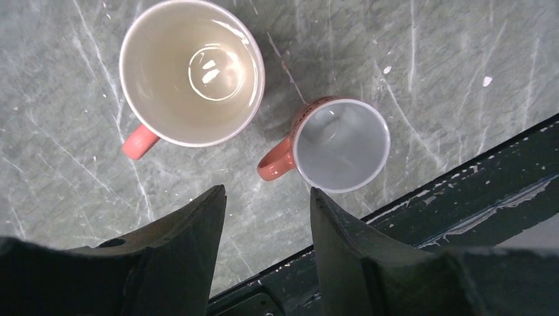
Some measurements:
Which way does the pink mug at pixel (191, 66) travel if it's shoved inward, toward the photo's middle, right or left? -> Right.
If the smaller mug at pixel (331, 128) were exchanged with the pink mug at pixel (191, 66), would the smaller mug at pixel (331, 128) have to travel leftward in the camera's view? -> Yes.
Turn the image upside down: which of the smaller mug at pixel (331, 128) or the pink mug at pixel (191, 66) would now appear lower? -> The pink mug.
